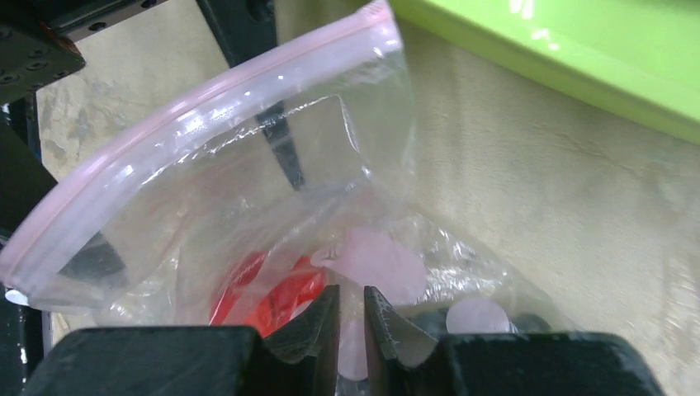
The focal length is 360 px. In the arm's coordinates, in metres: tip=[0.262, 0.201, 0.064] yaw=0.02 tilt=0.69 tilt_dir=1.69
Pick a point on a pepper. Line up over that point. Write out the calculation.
Pepper: at (272, 293)
Where the gripper would land: (358, 264)
Error right in the image ≈ -0.046 m
Error up in the image ≈ -0.015 m
Image right, in the arm's axes = (cos(yaw), sin(yaw)) = (cos(0.02), sin(0.02)) = (1.000, 0.020)
Image up, in the arm's axes = (-sin(yaw), cos(yaw)) = (-0.020, 1.000)
Move = error right * image right + error up * image up = -0.046 * (1.000, 0.020) + (-0.015) * (-0.020, 1.000) = (-0.046, -0.016) m
New position = tip + move = (0.262, 0.201) + (-0.046, -0.016) = (0.216, 0.185) m
Length of the move = sqrt((-0.046)^2 + (-0.016)^2) = 0.049 m
Lined up to begin with (within 0.02 m)? 0.049 >= 0.02, so no
